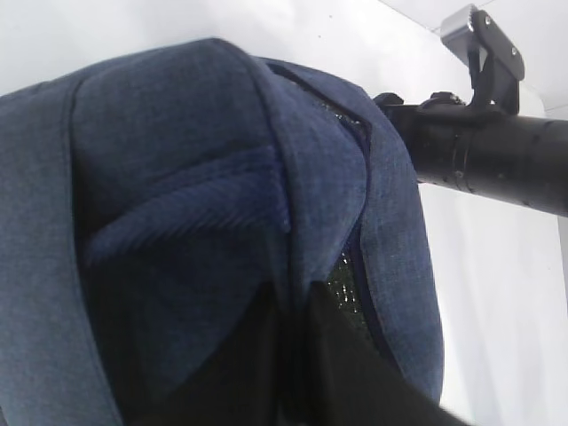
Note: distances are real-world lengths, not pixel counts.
**Question:** If I drew a straight line from pixel (523, 366) to pixel (106, 53), how long would it be? Write numbers in words.
**Answer:** sixty-one centimetres

**Question:** If I drew a straight line from pixel (411, 71) to pixel (311, 14), how long would it be? Write numbers in words.
**Answer:** sixteen centimetres

**Question:** If I drew a straight line from pixel (560, 69) to pixel (500, 225), how long would it be? Write numbers in words.
**Answer:** twenty-six centimetres

**Question:** Could you figure out which of pixel (106, 53) and pixel (311, 14) is farther away?
**Answer:** pixel (311, 14)

**Question:** Depth estimate for pixel (560, 69), please. Write numbers in words.
**Answer:** sixty-five centimetres

**Question:** I'm trying to tell which is farther from the camera, pixel (440, 231) or pixel (500, 225).
**Answer:** pixel (500, 225)

**Question:** From where this photo was taken, how far away is pixel (411, 71)? Write numbers in words.
**Answer:** fifty-three centimetres

